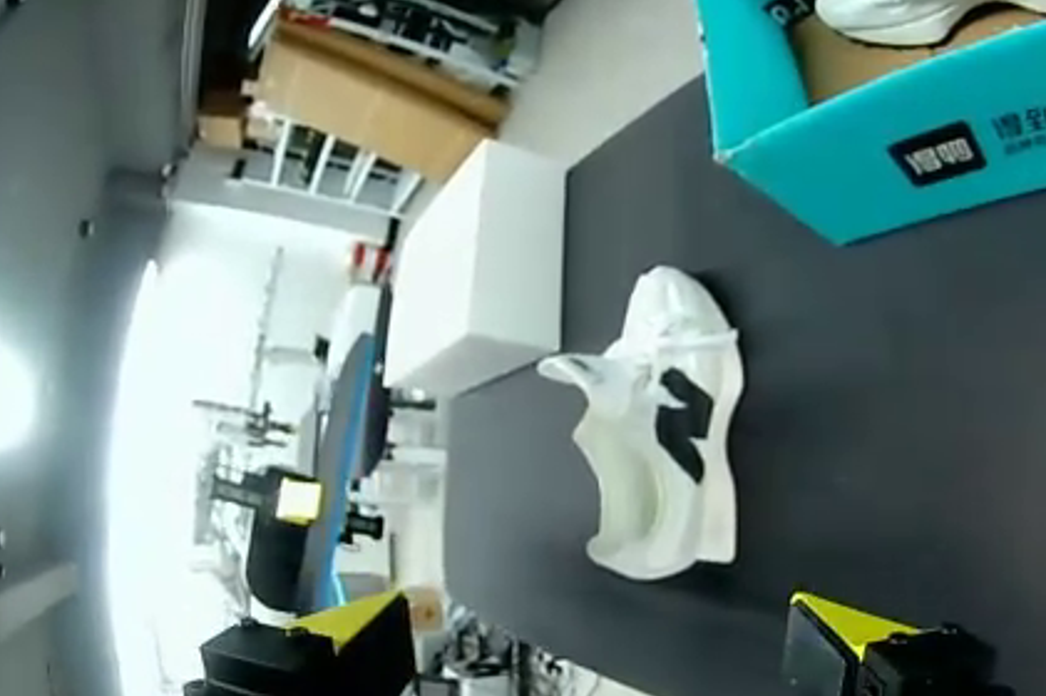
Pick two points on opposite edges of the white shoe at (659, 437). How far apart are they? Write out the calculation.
Actual span ≈ 24.1 cm
Edges: (626, 313), (694, 562)
Span in the image = √((694 - 626)² + (562 - 313)²) = 258 px
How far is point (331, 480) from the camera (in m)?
0.27
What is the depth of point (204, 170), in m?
3.62
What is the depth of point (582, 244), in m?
0.69
